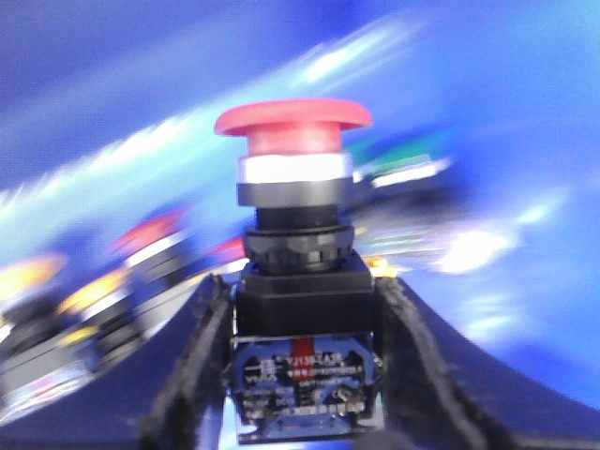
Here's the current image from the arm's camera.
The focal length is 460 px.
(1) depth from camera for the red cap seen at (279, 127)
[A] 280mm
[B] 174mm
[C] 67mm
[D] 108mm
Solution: D
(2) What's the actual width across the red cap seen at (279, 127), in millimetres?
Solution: 12mm.
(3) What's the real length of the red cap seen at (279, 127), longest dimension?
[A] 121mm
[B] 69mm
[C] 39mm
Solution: C
